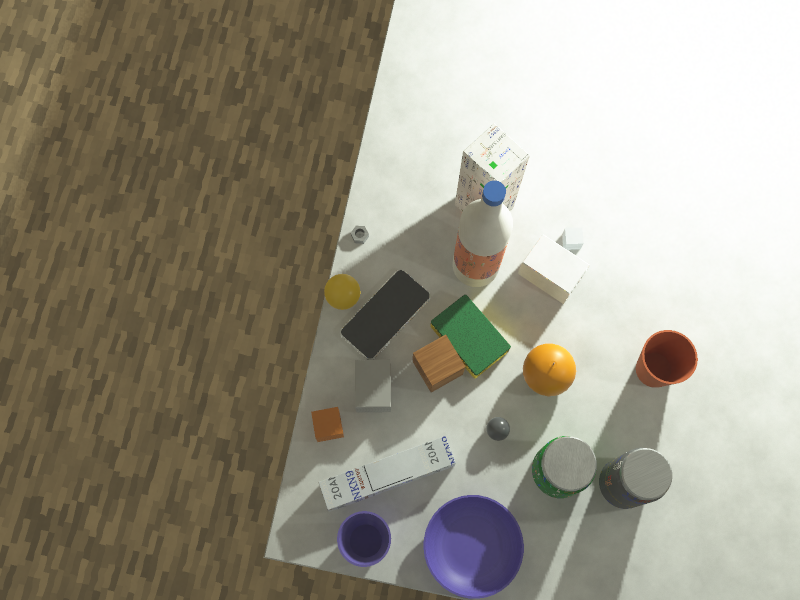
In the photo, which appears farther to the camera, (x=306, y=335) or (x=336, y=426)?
(x=306, y=335)

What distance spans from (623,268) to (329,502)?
598 millimetres

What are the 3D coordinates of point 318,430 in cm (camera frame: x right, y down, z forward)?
(-12.2, 19.5, 139.3)

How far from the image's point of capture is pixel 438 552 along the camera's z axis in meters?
1.374

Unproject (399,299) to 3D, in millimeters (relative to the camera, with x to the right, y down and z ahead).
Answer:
(-1, -1, 1486)

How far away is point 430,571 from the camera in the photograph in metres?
1.347

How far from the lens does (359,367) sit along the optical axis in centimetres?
141.5

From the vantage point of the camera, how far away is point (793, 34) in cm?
163.5

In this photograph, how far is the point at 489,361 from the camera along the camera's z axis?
1436 mm

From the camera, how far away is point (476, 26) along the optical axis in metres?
1.637

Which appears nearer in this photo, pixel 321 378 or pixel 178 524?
pixel 321 378

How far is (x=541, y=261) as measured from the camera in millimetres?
1454

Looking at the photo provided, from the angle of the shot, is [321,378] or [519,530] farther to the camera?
[321,378]

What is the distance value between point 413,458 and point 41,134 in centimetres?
141.0

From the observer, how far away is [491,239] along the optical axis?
4.296 ft

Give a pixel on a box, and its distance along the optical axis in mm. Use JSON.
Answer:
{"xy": [491, 166], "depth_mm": 1340}

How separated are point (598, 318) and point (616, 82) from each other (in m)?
0.425

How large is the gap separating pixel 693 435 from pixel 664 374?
0.102 metres

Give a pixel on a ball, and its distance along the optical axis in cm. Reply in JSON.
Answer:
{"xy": [342, 291], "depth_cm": 143.9}
